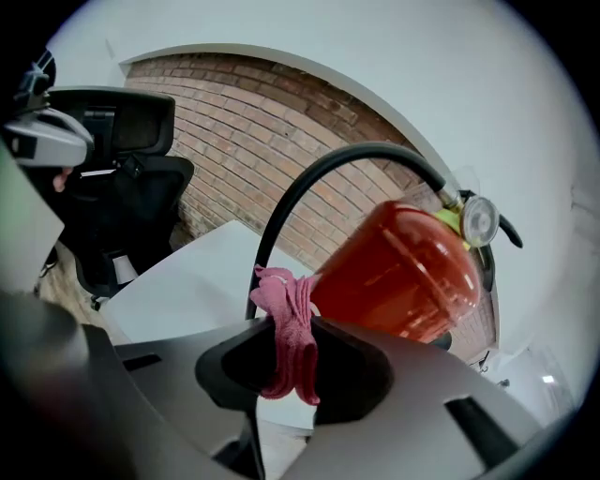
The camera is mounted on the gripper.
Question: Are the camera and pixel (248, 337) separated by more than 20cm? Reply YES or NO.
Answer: NO

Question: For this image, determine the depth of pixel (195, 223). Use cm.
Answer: Roughly 73.8cm

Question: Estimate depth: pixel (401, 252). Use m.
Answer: Roughly 0.078m

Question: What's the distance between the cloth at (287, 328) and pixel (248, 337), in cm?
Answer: Roughly 2.8cm

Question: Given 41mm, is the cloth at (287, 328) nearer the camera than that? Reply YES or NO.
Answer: NO

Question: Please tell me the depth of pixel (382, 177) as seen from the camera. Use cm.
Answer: Roughly 46.5cm

